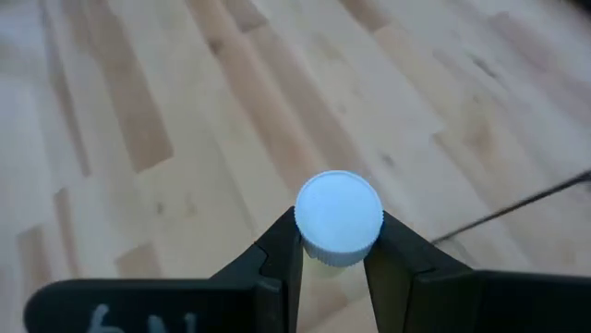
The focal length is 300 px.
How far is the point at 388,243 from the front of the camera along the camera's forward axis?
0.08m

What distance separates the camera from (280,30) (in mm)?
378

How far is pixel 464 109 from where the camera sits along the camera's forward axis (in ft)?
1.02

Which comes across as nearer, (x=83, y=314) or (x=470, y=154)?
(x=83, y=314)

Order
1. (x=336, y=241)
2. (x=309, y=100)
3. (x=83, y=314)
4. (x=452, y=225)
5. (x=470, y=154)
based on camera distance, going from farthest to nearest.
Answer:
(x=309, y=100) → (x=470, y=154) → (x=452, y=225) → (x=336, y=241) → (x=83, y=314)

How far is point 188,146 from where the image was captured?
0.33 metres

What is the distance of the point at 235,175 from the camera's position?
0.31m

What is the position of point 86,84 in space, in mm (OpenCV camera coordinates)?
(-270, -105, 374)

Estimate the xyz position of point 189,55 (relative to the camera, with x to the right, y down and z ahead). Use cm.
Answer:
(-14.0, -14.2, 37.7)

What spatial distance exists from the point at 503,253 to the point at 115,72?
0.47 m

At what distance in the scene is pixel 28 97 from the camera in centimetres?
37.5

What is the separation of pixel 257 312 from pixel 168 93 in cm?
36.0

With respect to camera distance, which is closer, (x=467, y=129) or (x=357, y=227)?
(x=357, y=227)

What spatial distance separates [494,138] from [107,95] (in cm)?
43.9

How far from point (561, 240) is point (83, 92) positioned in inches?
20.98

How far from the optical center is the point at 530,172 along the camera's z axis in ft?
0.92

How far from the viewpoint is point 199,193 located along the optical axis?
0.30 meters

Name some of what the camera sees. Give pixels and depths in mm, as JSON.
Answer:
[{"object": "small white-capped bottle", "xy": [337, 219], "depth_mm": 84}]
